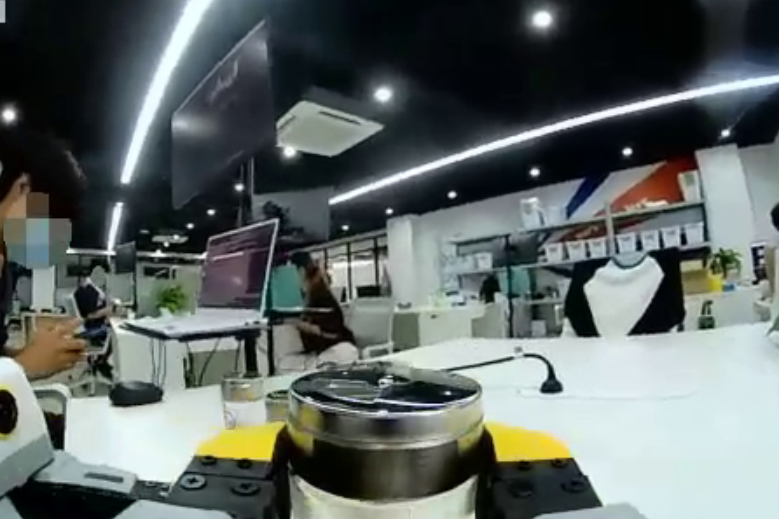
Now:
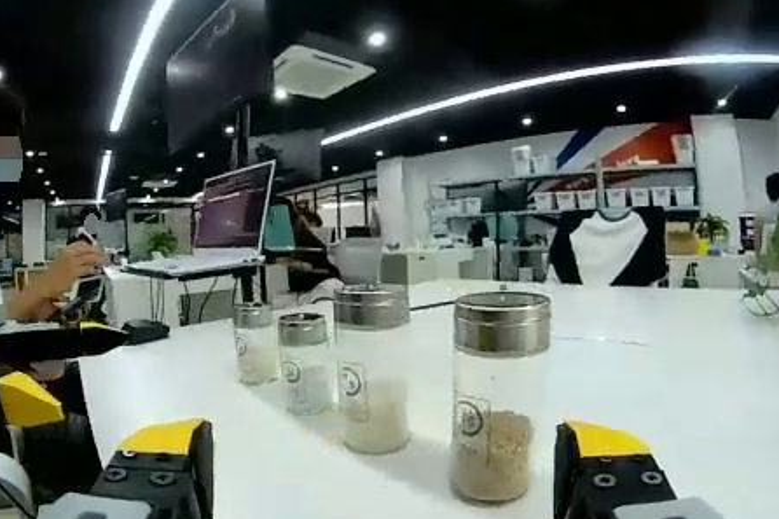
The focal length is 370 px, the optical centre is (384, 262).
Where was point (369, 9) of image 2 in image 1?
[374, 64]
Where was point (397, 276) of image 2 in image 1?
[408, 336]
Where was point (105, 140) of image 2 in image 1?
[116, 191]
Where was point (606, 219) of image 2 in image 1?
[621, 266]
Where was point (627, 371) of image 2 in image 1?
[658, 433]
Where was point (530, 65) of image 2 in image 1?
[535, 115]
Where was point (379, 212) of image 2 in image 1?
[390, 271]
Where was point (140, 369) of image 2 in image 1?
[133, 432]
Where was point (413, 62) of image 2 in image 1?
[420, 116]
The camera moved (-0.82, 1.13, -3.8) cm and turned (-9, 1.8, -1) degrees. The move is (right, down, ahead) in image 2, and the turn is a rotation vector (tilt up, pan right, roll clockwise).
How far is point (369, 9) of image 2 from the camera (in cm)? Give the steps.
In image 1: (374, 64)
Lens distortion: too large to triangulate
Estimated depth: about 260.4 cm
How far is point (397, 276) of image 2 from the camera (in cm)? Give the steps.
In image 1: (408, 336)
Lens distortion: small
Without the rotation = (408, 336) rotated by (9, -1.8, 1) degrees = (395, 277)
Parallax in x = 395 - 397 = -2 px, too small to triangulate
Estimated depth: about 388.9 cm
